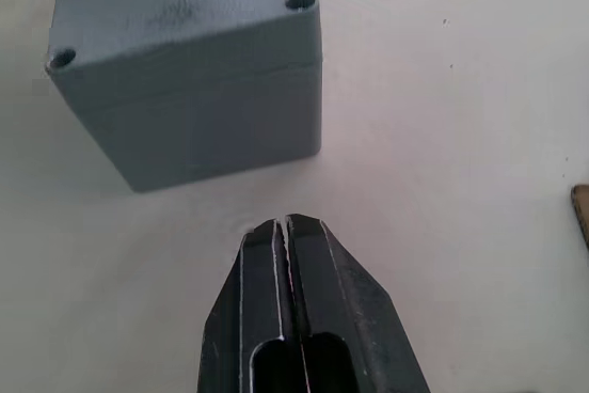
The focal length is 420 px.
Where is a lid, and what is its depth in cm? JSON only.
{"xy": [179, 8], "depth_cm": 10.0}
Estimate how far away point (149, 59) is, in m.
0.098
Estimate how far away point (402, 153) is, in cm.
13.7
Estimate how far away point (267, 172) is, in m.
0.139
